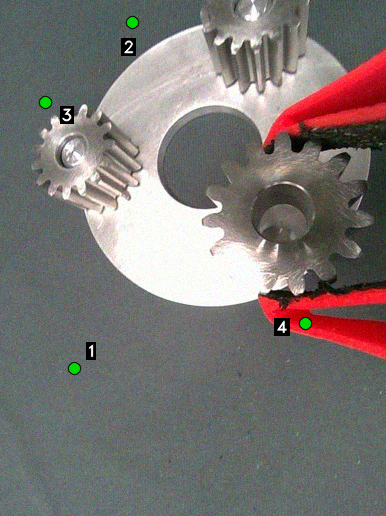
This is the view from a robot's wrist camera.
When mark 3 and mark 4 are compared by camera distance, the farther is mark 3.
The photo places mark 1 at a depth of 6.1 in.
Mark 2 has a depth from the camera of 6.7 in.
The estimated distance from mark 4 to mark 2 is 7.2 in.
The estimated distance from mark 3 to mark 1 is 5.9 in.
